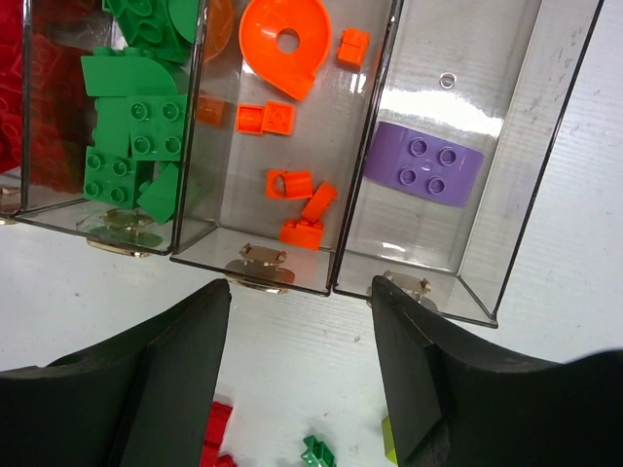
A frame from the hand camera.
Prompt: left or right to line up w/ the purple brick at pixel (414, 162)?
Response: It's right for the purple brick at pixel (414, 162).

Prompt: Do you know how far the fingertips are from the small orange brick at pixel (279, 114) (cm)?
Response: 10.5 cm in a straight line.

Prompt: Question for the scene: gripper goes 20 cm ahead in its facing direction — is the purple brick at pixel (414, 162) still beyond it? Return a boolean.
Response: False

